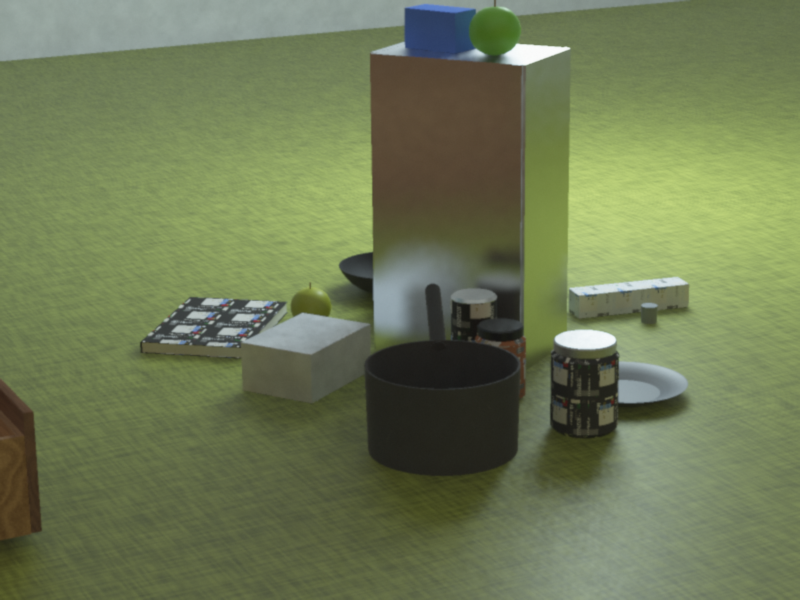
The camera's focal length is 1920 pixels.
<question>Say whether the surface at column 188, row 534 is located less than 12 ft from the camera that shot this.</question>
<answer>Yes.</answer>
<question>Estimate the real-world distance between the surface at column 412, row 339 and the cap at pixel column 649, row 313. I need it in feet. Just the number.</question>
<answer>1.3</answer>
<question>Find which of the surface at column 501, row 501 and the book at pixel column 212, row 327 lies farther from the camera.</question>
<answer>book at pixel column 212, row 327</answer>
<question>The book at pixel column 212, row 327 to the box at pixel column 305, row 357, how far (feet)? Just the number.</question>
<answer>1.1</answer>
